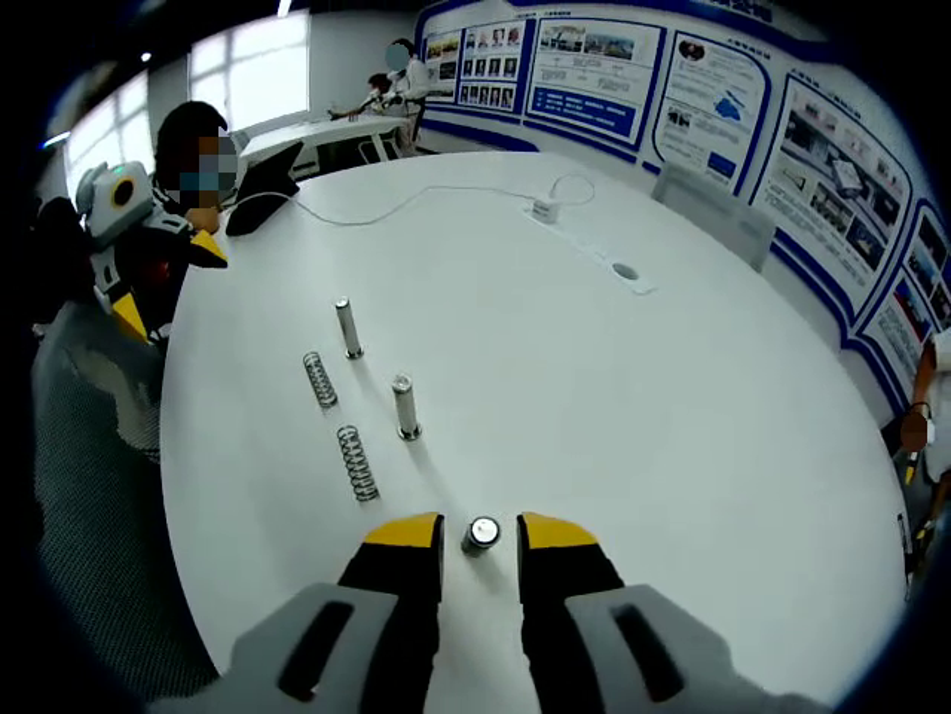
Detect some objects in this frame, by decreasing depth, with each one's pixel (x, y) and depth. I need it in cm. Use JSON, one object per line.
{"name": "gray chair", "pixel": [367, 150], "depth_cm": 179.6}
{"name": "white power adapter", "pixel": [544, 208], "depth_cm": 45.1}
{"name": "silver metal cylinder", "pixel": [354, 350], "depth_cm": 24.9}
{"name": "metal coil spring", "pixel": [321, 384], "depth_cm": 23.0}
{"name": "silver metal cylinder", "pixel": [409, 427], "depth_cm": 20.5}
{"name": "metal coil spring", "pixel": [364, 488], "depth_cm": 18.5}
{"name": "silver metal cylinder", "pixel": [482, 534], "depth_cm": 12.7}

